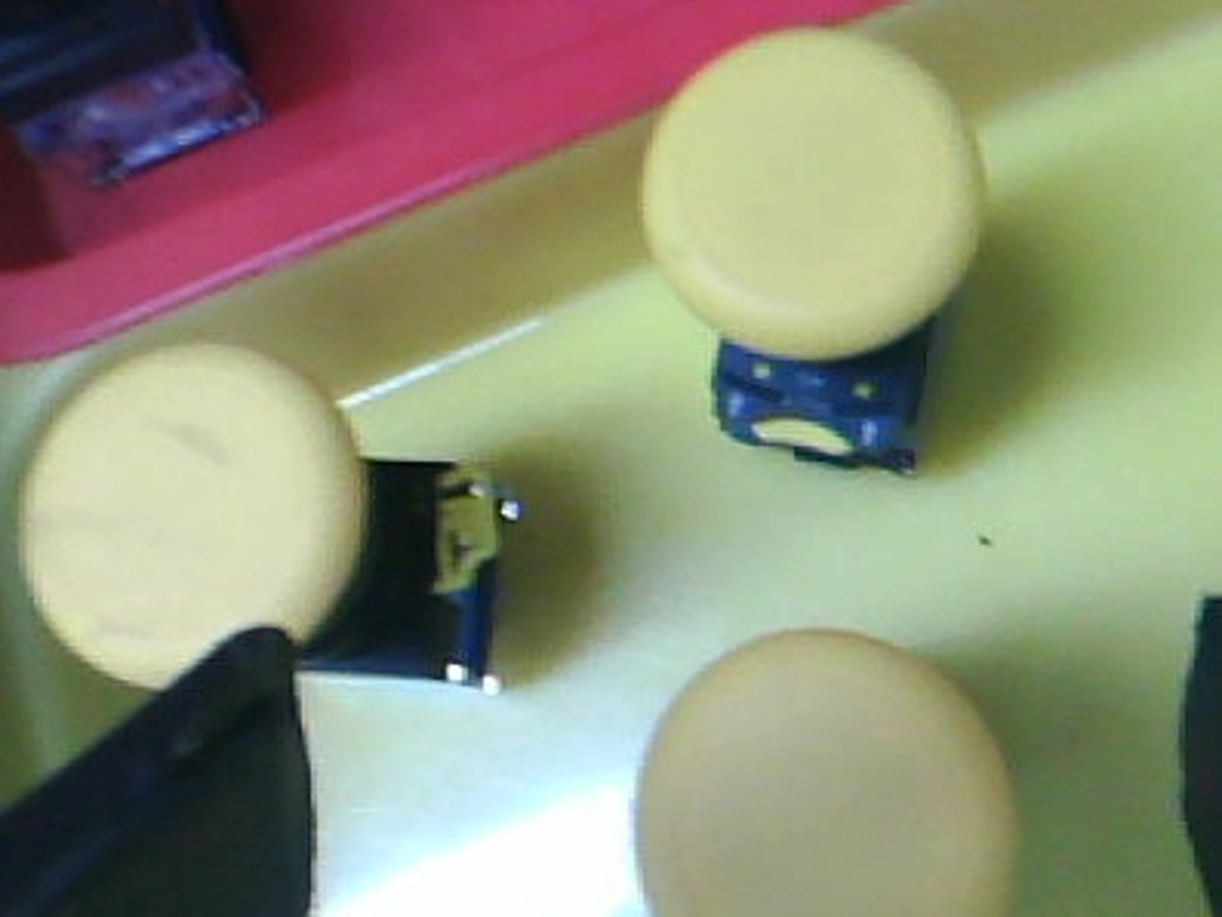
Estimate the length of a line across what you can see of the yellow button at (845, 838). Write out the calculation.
Physical size ≈ 3.8 cm
Endpoints: (635, 838), (1017, 838)
Size in pixels = 1017 − 635 = 382 px
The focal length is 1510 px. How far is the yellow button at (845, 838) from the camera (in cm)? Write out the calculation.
Distance = focal length × physical size / size in pixels = 1510 × 3.8 / 382 = 15.0 cm
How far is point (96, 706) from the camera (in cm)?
21.6
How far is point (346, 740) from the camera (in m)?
0.232
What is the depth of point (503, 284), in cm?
24.1
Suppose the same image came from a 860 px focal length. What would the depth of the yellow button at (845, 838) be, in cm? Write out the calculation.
Distance = focal length × physical size / size in pixels = 860 × 3.8 / 382 = 8.6 cm
